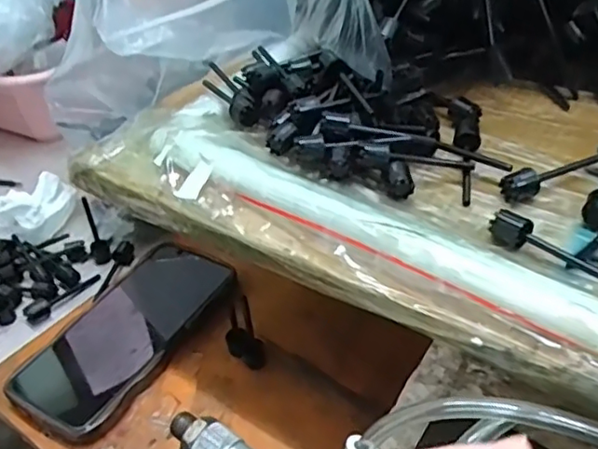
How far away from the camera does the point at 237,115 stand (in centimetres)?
36.5

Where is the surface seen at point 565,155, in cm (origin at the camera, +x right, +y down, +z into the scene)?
(15.2, -4.0, 34.9)

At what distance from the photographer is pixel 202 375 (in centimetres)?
40.8

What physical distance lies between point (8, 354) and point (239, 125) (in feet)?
0.78

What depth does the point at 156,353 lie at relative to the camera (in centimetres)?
41.4

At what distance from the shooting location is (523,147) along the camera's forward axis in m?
0.36

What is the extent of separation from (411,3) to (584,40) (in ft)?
0.36

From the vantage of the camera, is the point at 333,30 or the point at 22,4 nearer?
the point at 333,30

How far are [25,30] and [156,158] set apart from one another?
314 millimetres

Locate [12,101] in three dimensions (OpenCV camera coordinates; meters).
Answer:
(-0.272, -0.117, 0.582)

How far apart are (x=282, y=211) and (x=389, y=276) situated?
68 mm

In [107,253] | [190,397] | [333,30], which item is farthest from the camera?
[107,253]

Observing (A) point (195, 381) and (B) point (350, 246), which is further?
(A) point (195, 381)

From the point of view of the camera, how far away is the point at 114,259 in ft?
1.65

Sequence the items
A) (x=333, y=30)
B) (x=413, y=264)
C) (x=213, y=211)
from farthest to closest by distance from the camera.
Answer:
(x=333, y=30)
(x=213, y=211)
(x=413, y=264)

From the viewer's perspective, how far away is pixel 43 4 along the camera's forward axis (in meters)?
0.60

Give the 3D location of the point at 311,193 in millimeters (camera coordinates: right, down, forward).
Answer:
(6, -16, 307)

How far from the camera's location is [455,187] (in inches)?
12.96

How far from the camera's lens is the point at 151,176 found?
0.35 meters

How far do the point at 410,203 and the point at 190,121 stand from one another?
0.14 m

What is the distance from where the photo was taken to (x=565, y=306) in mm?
238

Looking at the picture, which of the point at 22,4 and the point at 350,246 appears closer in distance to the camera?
the point at 350,246

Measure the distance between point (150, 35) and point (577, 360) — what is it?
292 millimetres
